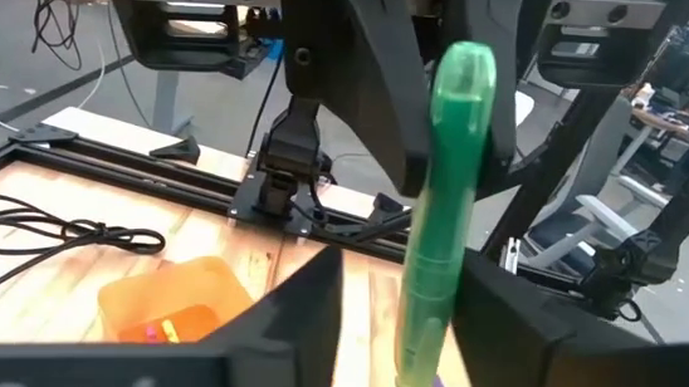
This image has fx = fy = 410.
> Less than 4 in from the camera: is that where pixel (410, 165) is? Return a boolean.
true
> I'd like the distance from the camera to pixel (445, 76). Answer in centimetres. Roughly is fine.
7 cm
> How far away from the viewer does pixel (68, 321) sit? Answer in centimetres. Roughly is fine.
42 cm
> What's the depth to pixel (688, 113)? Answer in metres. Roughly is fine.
4.00 m
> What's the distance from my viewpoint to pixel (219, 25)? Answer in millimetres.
146 mm
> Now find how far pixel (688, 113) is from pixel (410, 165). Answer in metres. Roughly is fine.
5.32 m
